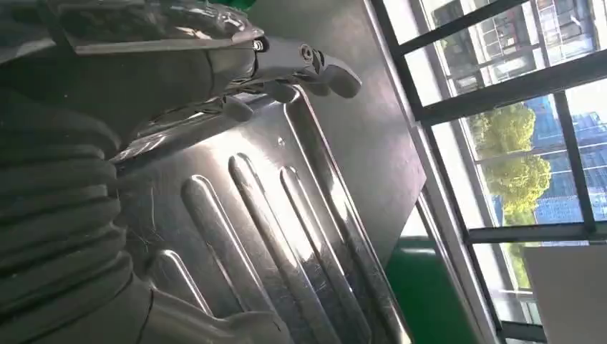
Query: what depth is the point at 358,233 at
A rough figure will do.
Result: 28 cm.
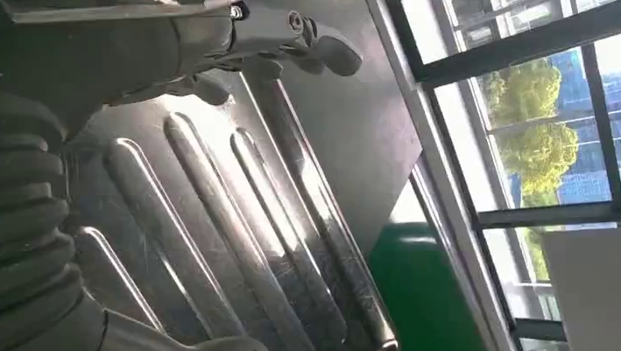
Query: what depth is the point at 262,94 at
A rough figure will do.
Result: 27 cm.
